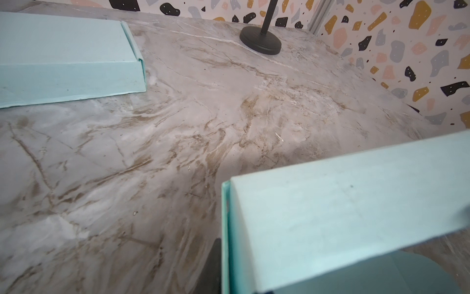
1. Once the photo is flipped top to bottom, which side of the frame holds the finished light blue box at 67,58, left or right?
left
2. Where should a robot be, left or right of the finished light blue box at 67,58, to push it away from the side edge of the picture it's nearest?
left
3. If an object sitting exactly at the photo's centre swapped places with the finished mint box at 319,222, which way would the finished mint box at 319,222 move, left or right?
left
4. Suppose the finished mint box at 319,222 and a cup placed at the exact middle of the image trade positions. Which way does the cup travel, right or left?
right
